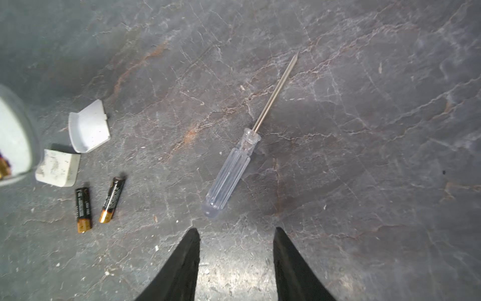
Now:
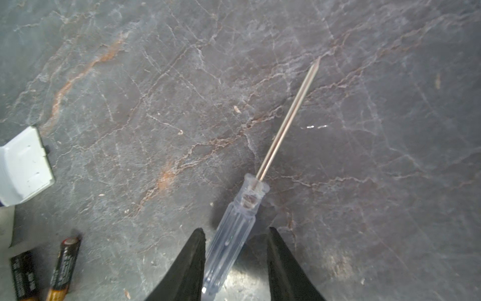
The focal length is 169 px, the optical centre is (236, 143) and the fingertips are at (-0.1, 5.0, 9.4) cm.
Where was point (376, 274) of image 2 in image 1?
[334, 201]
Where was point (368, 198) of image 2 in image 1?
[330, 148]
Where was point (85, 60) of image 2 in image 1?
[140, 55]
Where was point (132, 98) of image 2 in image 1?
[170, 81]
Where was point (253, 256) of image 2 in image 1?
[247, 189]
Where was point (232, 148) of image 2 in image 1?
[237, 114]
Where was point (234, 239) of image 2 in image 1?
[234, 174]
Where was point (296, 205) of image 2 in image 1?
[280, 153]
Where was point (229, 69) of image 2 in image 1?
[238, 60]
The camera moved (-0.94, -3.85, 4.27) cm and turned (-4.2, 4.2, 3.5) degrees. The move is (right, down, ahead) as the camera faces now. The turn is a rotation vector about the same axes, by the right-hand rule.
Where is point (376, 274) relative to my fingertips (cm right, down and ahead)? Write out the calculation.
Match in image 1: (334, 201)
Lens distortion: small
With the camera's turn undone = (334, 201) rotated by (4.2, -4.2, -3.5) degrees = (319, 180)
Disparity in y = 180 - 274 = -94 px
Pixels from centre = 180 - 143 = 37 px
Depth = (focal length · move down - pixels from centre · move ahead) / disparity = (169 · (-3.85) - 37 · 4.27) / (-94) = (-650.65 - 157.99) / (-94) = -808.64 / (-94) = 8.6 cm
Right of the camera ≈ 7.1 cm
Down from the camera ≈ 6.2 cm
From the fingertips = (right, down, depth) - fingertips = (7.1, 6.2, 8.6) - (-0.1, 5.0, 9.4) = (7.2, 1.2, -0.8) cm
Between the fingers? no
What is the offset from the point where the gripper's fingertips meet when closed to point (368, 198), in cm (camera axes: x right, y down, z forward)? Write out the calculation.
Match in image 1: (330, 148)
Lens distortion: small
With the camera's turn undone = (330, 148) rotated by (4.2, -4.2, -3.5) degrees = (314, 130)
Disparity in y = 130 - 198 = -68 px
Pixels from centre = 130 - 143 = -13 px
Depth = (focal length · move down - pixels from centre · move ahead) / disparity = (169 · (-3.85) - (-13) · 4.27) / (-68) = (-650.65 - (-55.51)) / (-68) = -595.14 / (-68) = 8.8 cm
Right of the camera ≈ 6.9 cm
Down from the camera ≈ 2.7 cm
From the fingertips = (right, down, depth) - fingertips = (6.9, 2.7, 8.8) - (-0.1, 5.0, 9.4) = (7.0, -2.3, -0.6) cm
Between the fingers? no
